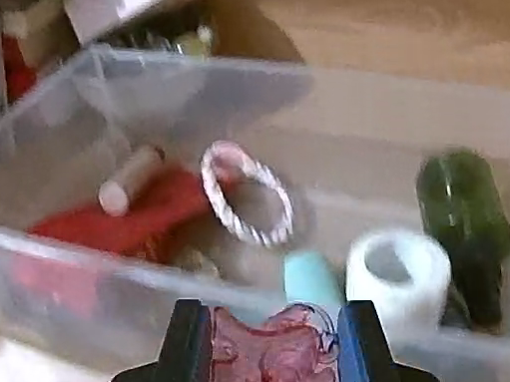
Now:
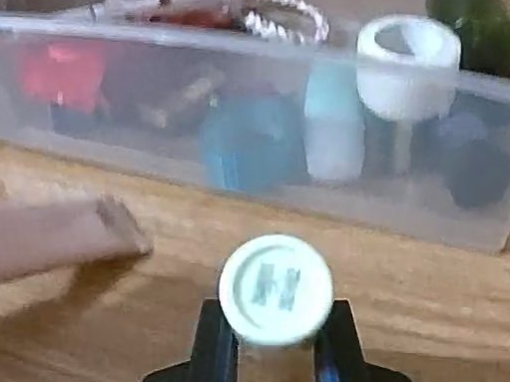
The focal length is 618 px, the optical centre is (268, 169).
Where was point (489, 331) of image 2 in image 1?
out of view
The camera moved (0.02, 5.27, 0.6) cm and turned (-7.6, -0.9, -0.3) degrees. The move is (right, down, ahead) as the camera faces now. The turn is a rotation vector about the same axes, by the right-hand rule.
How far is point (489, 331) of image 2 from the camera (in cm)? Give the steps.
Same point in image 1: out of view, so can't triangulate
Depth ≈ 19.1 cm
